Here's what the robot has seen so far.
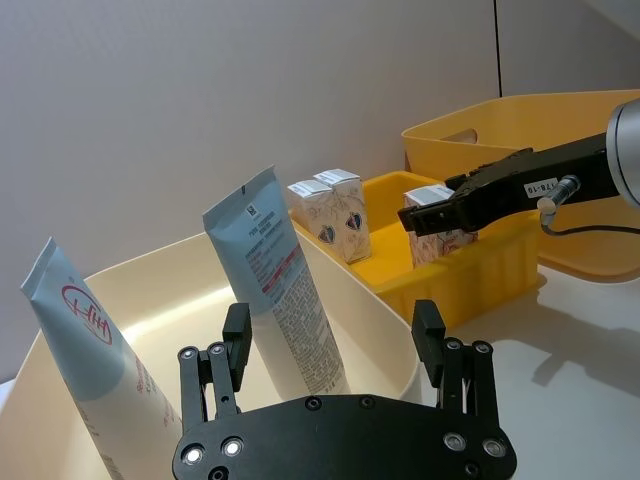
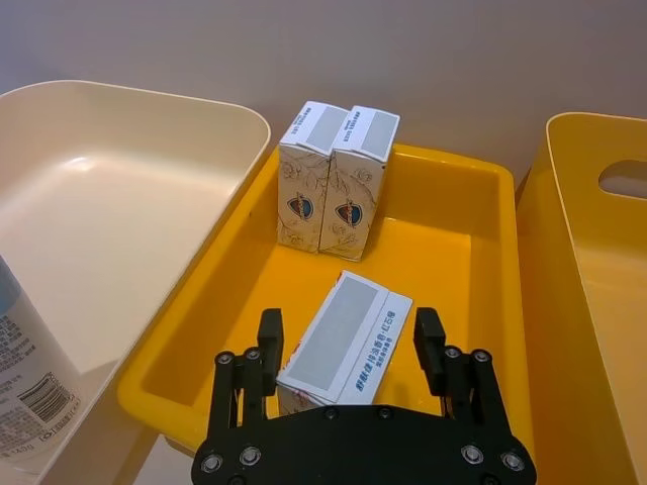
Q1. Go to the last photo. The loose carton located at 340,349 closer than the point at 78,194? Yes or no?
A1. yes

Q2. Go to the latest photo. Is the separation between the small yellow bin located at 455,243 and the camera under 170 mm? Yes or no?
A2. no

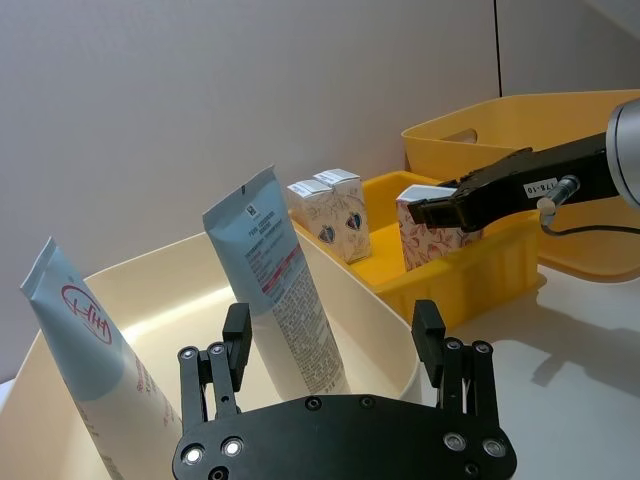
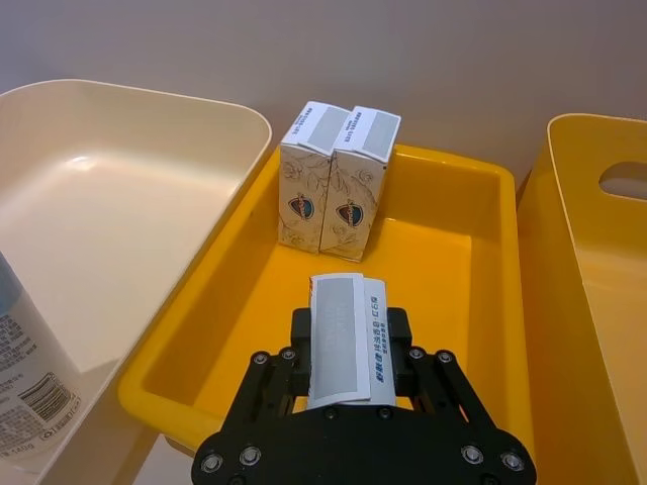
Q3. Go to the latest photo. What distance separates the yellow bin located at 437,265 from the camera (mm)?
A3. 322 mm

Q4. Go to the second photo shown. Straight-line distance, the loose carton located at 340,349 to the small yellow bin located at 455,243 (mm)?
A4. 216 mm

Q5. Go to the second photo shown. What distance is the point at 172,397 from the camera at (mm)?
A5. 207 mm

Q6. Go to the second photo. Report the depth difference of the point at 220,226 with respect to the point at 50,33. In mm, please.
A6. -97 mm

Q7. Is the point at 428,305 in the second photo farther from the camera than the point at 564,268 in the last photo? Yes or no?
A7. yes

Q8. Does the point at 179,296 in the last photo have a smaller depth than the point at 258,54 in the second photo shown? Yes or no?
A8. yes

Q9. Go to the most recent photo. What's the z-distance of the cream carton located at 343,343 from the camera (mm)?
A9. 152 mm

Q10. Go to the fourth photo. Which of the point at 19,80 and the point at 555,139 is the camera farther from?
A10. the point at 19,80

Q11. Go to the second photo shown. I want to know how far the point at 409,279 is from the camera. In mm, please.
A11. 311 mm

